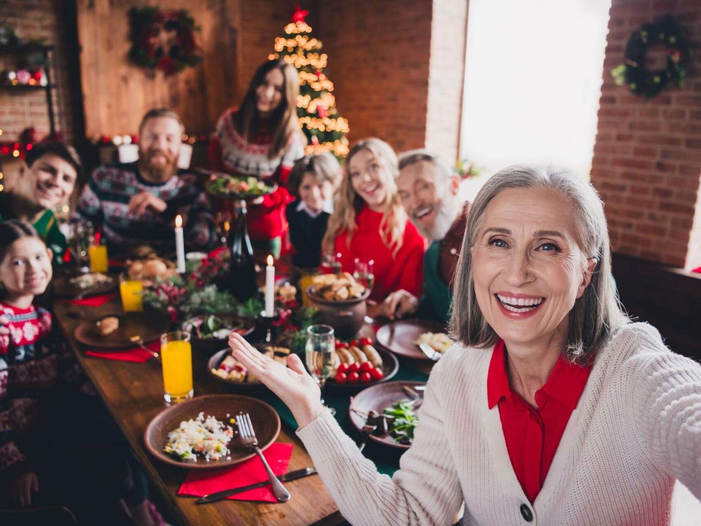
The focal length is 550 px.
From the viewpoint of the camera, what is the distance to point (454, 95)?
5843mm

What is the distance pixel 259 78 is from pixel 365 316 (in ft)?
7.77

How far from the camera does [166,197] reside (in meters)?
3.04

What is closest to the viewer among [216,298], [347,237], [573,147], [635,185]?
[216,298]

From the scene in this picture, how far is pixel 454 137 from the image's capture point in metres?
5.94

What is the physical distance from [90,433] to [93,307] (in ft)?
1.84

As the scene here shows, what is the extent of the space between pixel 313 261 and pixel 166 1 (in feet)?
14.7

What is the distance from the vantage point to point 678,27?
10.9ft

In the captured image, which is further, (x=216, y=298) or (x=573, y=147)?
(x=573, y=147)

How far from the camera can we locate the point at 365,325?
2023 millimetres

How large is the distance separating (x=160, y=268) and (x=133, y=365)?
761 mm

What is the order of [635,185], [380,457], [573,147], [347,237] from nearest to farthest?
[380,457] < [347,237] < [635,185] < [573,147]

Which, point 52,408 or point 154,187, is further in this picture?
point 154,187

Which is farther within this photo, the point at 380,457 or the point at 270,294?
the point at 270,294

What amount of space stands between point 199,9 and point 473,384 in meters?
6.23

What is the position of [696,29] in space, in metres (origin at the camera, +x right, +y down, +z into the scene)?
(2.08, -1.41, 3.29)

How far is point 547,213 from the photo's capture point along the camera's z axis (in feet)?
3.29

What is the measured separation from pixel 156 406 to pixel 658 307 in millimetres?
3266

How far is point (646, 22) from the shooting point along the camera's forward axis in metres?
3.50

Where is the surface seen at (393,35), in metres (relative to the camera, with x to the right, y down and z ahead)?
(0.47, -2.46, 5.90)

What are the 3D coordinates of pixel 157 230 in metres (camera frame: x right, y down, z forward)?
(-1.06, -0.18, 3.02)

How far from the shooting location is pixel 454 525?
125 cm

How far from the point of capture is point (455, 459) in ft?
3.60
